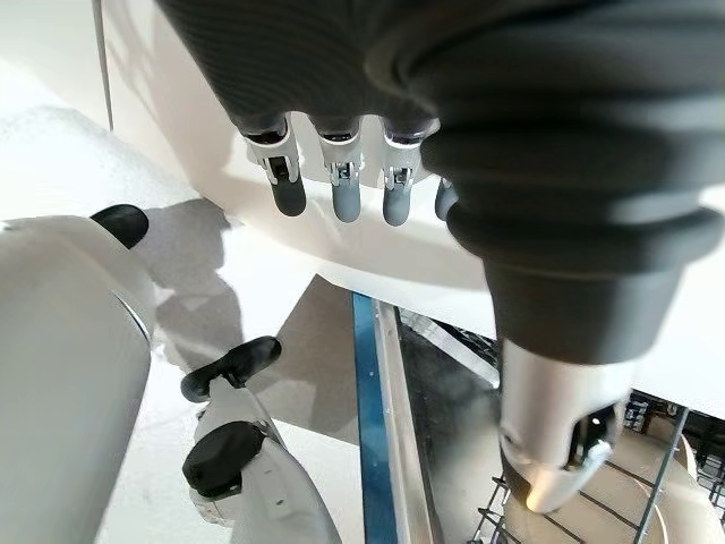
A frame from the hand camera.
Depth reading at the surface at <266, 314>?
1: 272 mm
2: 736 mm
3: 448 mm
2
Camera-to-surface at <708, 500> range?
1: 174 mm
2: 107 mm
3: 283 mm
3
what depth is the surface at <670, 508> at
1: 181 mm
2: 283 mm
2
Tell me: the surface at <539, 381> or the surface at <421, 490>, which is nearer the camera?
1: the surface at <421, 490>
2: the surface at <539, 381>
2
